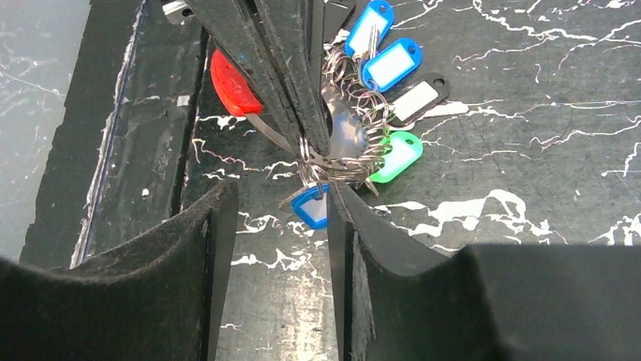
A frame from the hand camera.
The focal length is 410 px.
Operator: Tell me the width of the blue tag at pixel [398, 60] in the real world. Report lengths in cm.
Robot: 2.1
